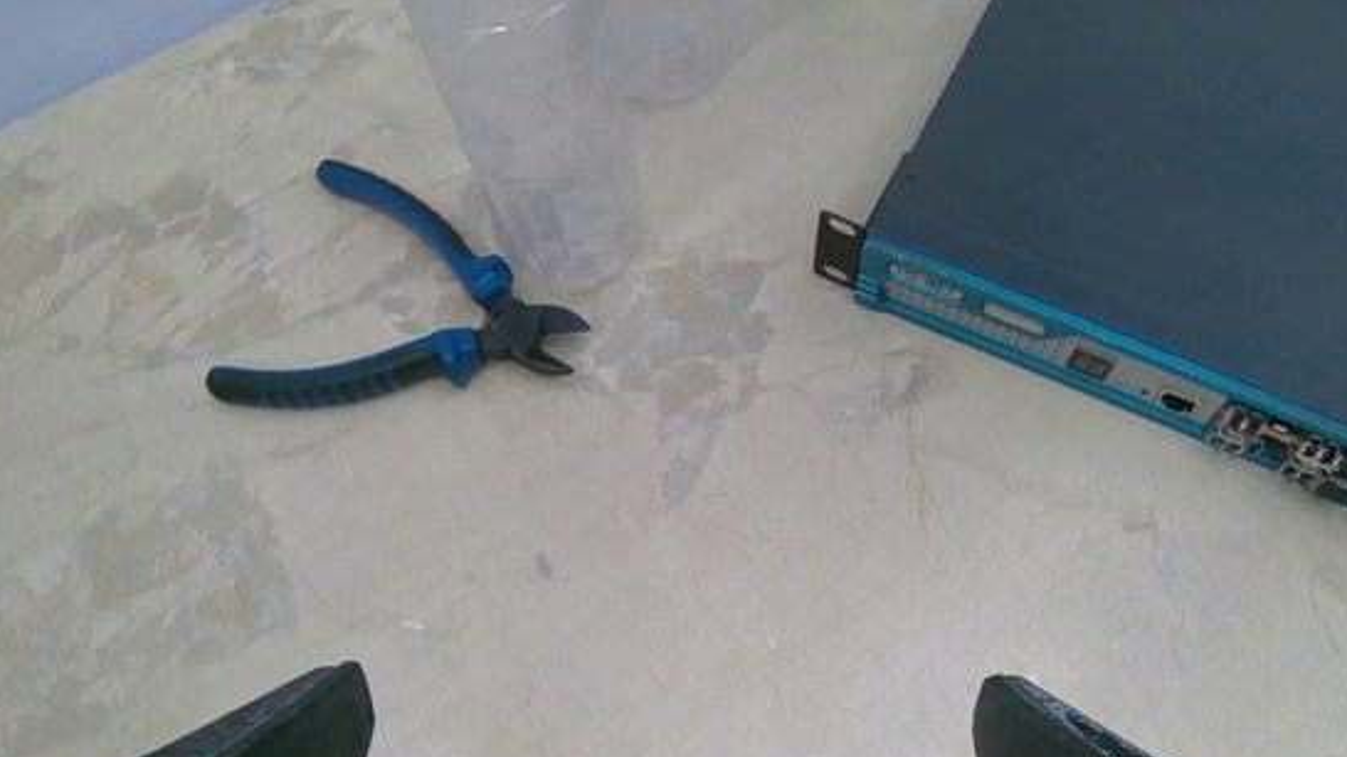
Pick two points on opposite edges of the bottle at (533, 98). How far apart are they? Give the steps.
True size: about 5.7 cm
Edges: (451, 112), (616, 84)
Apparent size = sqrt((616 - 451)^2 + (112 - 84)^2) = 167 px
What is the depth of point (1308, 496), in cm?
41.1
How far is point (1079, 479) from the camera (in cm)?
41.7
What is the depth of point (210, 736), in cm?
11.5
